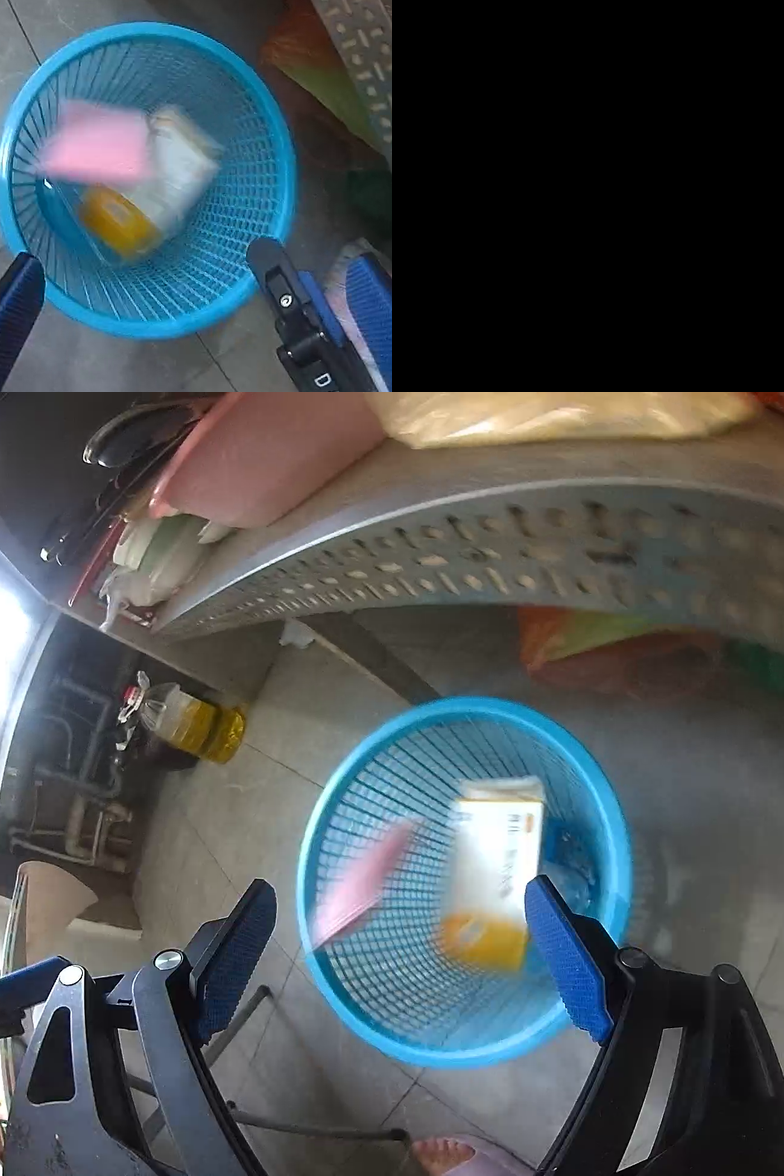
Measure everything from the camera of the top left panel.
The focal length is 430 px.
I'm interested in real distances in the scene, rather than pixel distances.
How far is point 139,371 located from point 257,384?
194 millimetres

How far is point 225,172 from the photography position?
43.4 centimetres

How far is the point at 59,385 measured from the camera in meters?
0.49

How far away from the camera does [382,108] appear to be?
0.27 metres

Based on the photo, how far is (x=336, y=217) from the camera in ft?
2.13

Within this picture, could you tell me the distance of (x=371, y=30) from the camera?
23.6 centimetres

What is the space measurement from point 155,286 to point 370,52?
11.68 inches

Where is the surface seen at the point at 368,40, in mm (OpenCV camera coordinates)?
(110, -96, 243)

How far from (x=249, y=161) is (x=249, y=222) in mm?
58

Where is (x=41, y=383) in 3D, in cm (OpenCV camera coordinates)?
(-19.2, 24.1, 48.2)

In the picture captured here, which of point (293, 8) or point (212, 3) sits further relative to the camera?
point (212, 3)

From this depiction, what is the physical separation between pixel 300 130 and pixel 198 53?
0.836 feet

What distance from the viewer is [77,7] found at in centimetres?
48.9

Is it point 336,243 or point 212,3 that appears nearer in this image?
point 212,3

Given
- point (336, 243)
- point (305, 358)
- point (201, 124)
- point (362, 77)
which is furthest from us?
point (336, 243)

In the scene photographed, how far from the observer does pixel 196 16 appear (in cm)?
55.1

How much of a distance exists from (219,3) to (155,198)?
312 mm

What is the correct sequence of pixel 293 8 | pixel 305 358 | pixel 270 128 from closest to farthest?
pixel 305 358 < pixel 270 128 < pixel 293 8

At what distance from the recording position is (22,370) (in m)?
0.47

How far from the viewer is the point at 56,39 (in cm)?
48.1

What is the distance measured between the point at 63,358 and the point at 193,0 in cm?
50.2

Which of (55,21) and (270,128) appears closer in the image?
(270,128)

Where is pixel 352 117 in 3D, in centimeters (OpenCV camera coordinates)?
(18.9, -9.2, 49.1)
